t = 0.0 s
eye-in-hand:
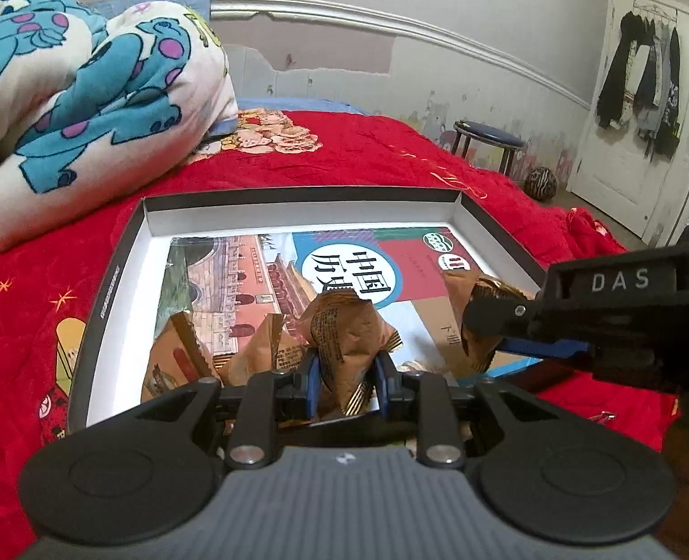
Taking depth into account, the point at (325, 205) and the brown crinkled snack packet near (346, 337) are 20.6 cm apart.
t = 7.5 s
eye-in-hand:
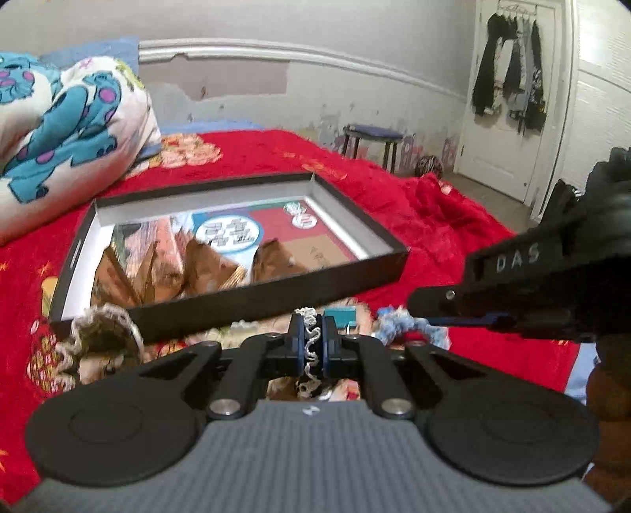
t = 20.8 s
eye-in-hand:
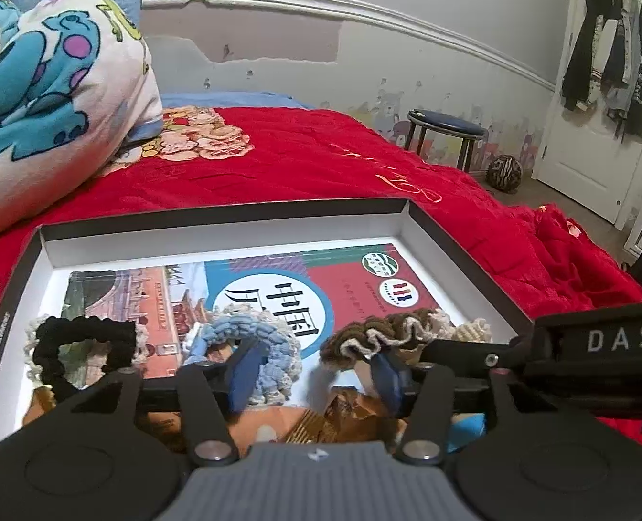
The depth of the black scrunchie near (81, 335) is 16.0 cm.
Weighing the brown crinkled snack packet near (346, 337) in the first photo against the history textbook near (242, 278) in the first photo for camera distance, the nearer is the brown crinkled snack packet.
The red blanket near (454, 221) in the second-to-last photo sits 40.4 cm from the camera.
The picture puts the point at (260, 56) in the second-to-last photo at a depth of 116.1 cm.
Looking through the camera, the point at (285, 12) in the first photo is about 88.1 cm away.
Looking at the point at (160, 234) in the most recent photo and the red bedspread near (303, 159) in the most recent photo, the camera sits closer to the point at (160, 234) in the most recent photo.
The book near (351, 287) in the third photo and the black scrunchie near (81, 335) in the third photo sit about 18.5 cm from each other.
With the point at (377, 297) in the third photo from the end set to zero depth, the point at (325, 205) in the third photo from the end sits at 6.1 cm.
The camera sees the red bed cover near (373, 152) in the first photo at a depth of 51.5 cm.
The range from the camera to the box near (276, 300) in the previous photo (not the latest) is 23.0 cm.
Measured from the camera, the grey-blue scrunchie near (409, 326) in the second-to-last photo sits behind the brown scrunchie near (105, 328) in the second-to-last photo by 5.0 cm.
